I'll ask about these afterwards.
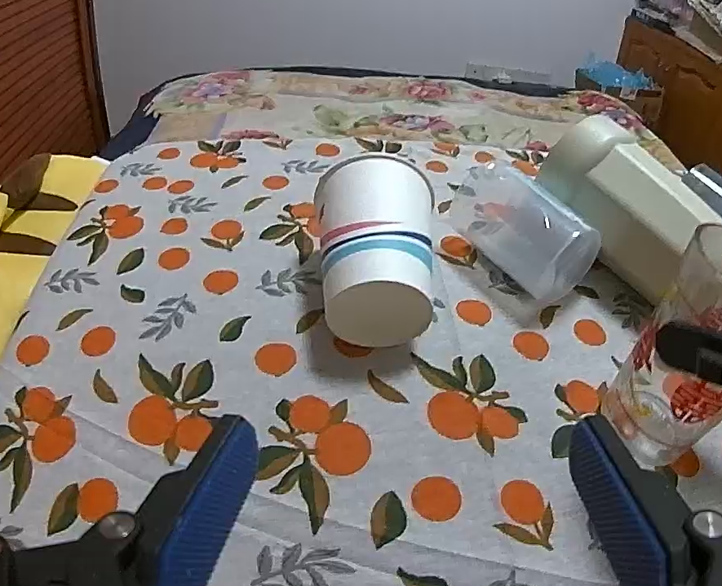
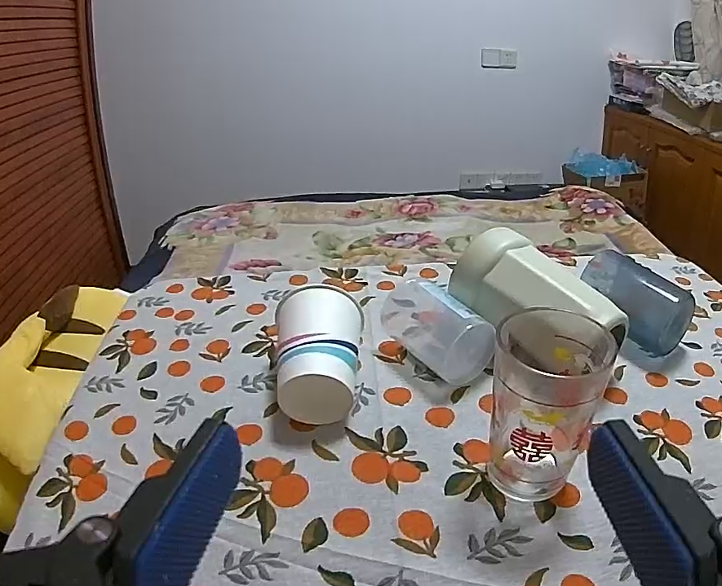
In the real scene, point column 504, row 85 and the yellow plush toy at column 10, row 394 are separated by 226.9 cm, point to point.
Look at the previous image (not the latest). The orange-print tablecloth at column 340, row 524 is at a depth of 18.3 cm.
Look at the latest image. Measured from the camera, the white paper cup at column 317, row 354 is 32.7 cm away.
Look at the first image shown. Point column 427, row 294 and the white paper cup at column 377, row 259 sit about 2.8 cm from each other.
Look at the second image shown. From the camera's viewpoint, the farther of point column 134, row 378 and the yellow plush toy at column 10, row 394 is the yellow plush toy at column 10, row 394.
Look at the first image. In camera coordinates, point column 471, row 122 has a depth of 116.7 cm.
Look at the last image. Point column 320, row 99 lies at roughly 211.4 cm from the camera.
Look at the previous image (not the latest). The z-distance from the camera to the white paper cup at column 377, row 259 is 22.5 cm.
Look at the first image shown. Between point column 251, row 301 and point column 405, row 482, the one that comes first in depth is point column 405, row 482.
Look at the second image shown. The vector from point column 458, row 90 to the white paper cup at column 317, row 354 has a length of 211.3 cm.
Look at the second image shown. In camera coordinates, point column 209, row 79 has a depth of 201.9 cm.
